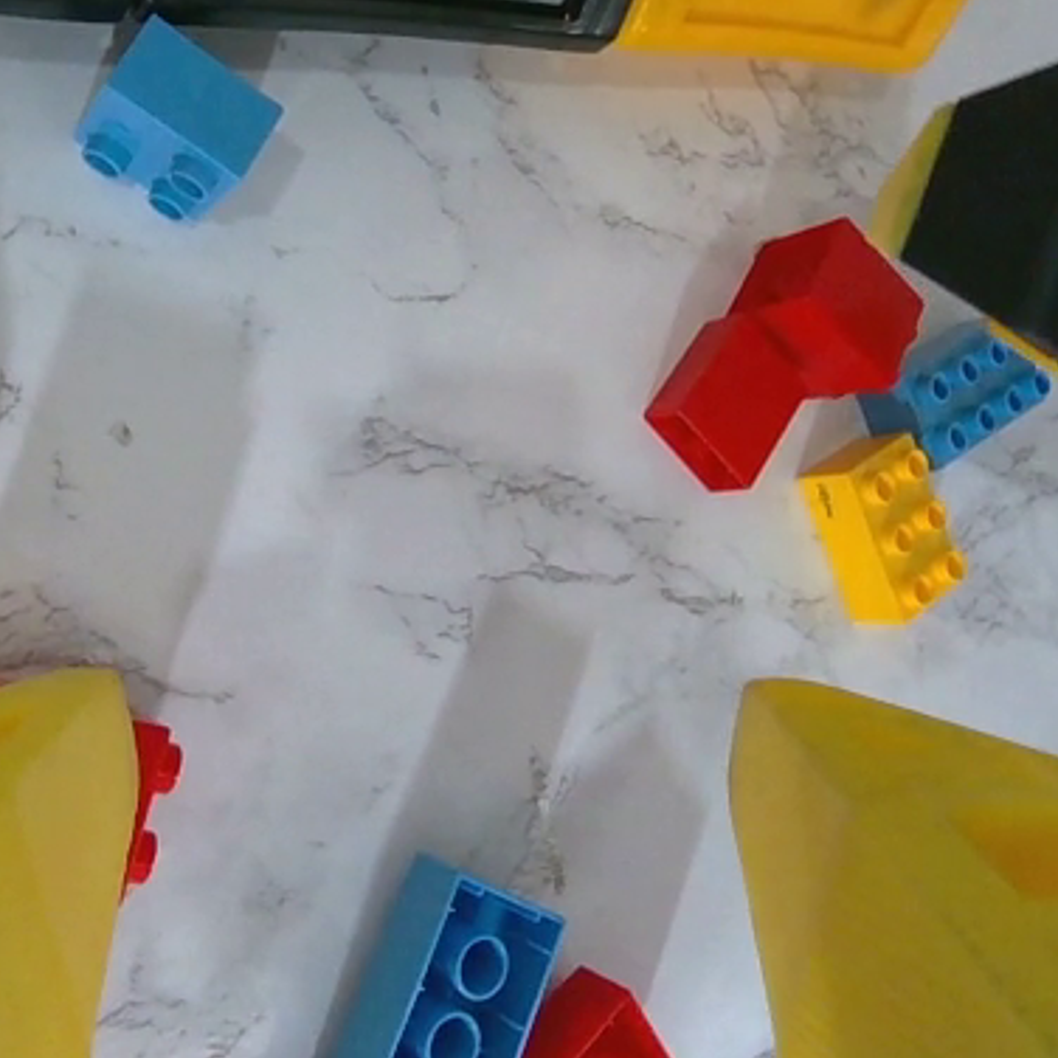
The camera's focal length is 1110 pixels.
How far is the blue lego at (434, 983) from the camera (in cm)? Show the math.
Real size ≈ 3.7 cm
Edge pixels: (370, 958), (532, 1023)
Apparent size = √((532 - 370)² + (1023 - 958)²) = 175 px
Distance = focal length × real size / apparent size = 1110 × 3.7 / 175 = 23.5 cm
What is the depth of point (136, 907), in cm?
22.2
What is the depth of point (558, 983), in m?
0.265
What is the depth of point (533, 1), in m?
0.258
